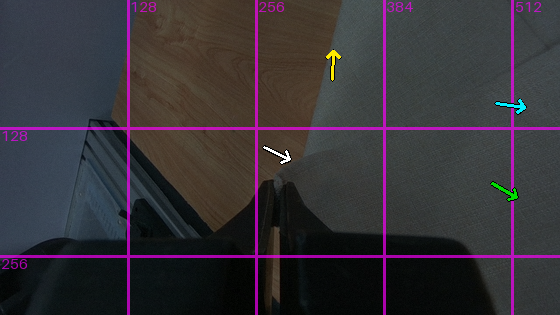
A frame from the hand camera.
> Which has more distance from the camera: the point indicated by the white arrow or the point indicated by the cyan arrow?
the point indicated by the white arrow
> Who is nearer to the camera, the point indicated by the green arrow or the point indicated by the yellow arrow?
the point indicated by the green arrow
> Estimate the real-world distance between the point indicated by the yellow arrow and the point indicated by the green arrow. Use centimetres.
14.4 cm
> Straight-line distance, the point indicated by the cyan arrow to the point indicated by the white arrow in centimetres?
15.6 cm
